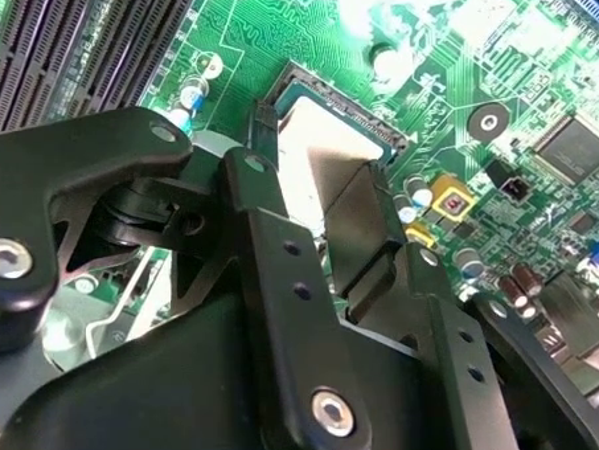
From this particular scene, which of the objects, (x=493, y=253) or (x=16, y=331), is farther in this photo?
(x=493, y=253)

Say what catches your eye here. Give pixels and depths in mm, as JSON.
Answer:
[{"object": "cpu", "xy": [310, 159], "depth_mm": 154}]

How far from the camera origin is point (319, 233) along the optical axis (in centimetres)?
17.1

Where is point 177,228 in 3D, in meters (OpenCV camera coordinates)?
(-0.026, 0.001, 0.112)

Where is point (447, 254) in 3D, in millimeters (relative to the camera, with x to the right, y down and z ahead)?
(51, 11, 185)

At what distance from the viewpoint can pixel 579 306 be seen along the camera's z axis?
180 millimetres

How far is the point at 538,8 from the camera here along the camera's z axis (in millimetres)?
139

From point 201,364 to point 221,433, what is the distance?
11 millimetres

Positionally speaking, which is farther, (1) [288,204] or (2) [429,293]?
(1) [288,204]

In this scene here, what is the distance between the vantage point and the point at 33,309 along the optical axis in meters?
0.06

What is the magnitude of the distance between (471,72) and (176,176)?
0.09 meters

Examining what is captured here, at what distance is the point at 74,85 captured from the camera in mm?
139

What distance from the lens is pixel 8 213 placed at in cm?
7.2

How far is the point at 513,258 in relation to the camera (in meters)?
0.19

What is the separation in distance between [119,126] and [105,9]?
47mm

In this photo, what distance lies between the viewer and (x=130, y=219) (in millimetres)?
108

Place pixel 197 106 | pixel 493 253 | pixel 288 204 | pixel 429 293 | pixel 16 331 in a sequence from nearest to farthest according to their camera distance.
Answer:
pixel 16 331
pixel 429 293
pixel 197 106
pixel 288 204
pixel 493 253

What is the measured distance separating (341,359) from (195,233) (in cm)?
4.9
